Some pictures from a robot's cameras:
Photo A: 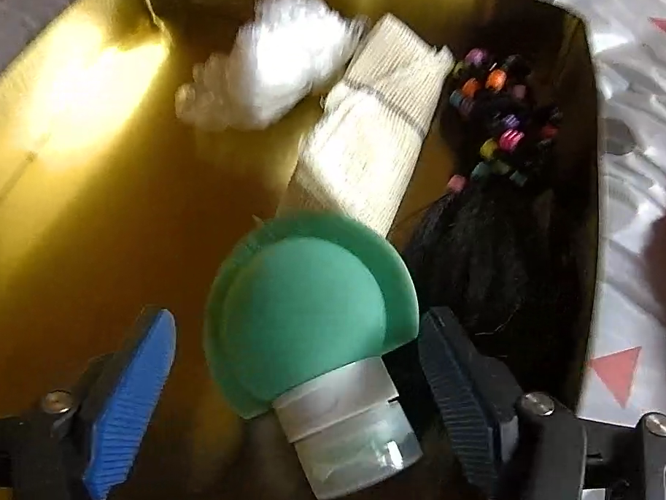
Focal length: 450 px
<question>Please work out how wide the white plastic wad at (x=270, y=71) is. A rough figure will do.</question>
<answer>approx. 4cm</answer>
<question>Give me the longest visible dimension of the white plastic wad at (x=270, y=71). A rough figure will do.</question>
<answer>approx. 8cm</answer>
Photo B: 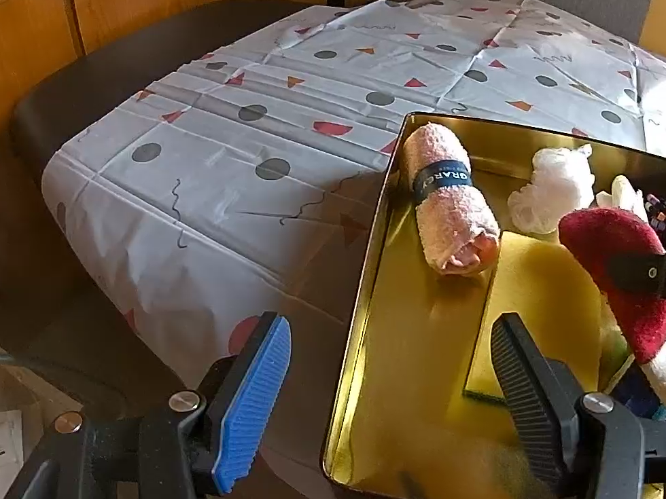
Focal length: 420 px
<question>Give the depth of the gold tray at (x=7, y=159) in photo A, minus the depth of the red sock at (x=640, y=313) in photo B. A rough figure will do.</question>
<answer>4cm</answer>
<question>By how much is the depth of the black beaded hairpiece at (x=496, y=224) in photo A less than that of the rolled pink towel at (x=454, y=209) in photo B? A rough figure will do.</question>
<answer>11cm</answer>
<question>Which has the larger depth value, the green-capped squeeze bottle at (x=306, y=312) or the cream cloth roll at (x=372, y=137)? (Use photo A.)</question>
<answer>the cream cloth roll</answer>
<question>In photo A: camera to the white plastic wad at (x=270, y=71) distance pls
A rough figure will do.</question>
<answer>approx. 18cm</answer>
